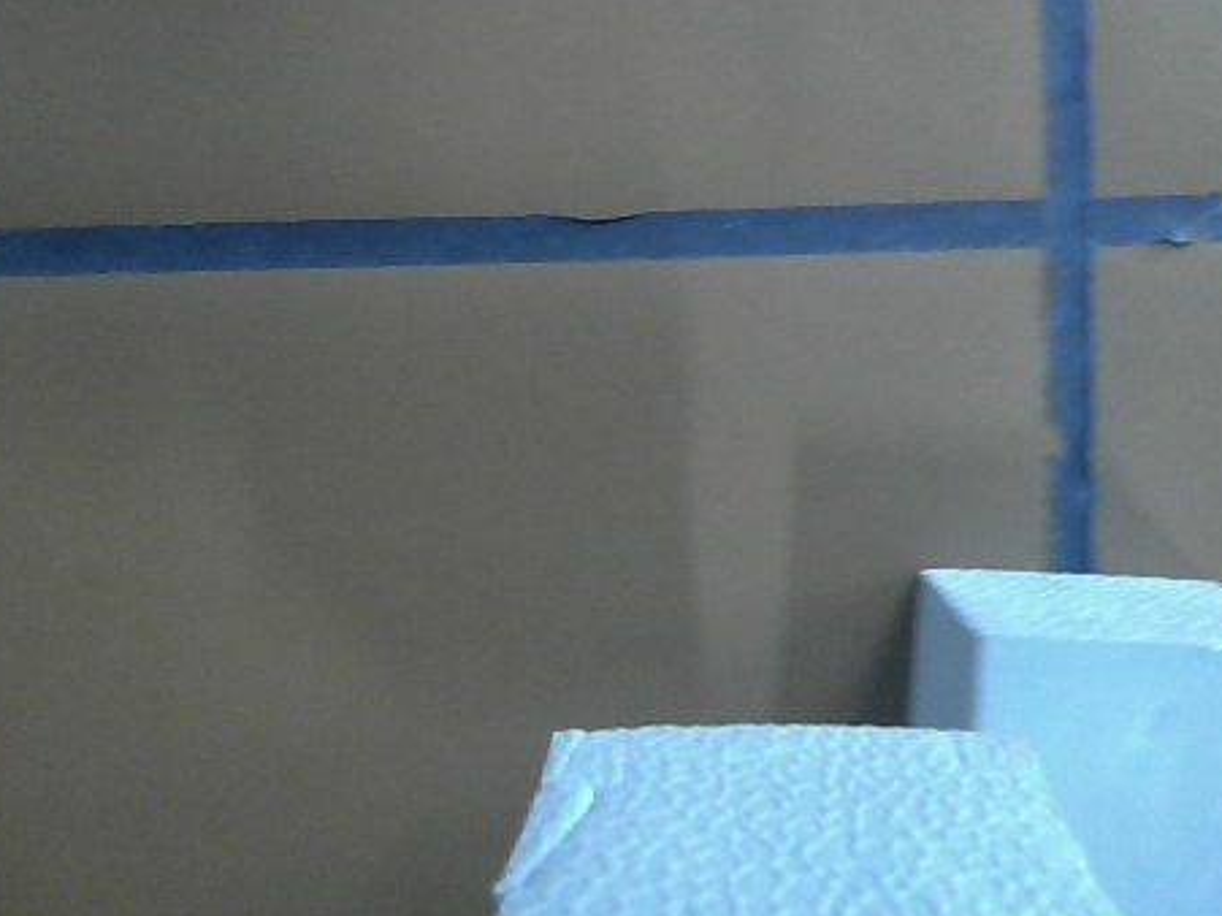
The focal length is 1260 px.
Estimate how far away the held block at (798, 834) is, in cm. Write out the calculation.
Real size ≈ 6.6 cm
Edge pixels: (521, 834), (1074, 834)
Size in pixels = 1074 - 521 = 553 px
Depth = focal length * real size / size in pixels = 1260 * 6.6 / 553 = 15.0 cm
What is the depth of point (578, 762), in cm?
16.4
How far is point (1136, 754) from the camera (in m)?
0.192
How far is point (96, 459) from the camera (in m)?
0.253
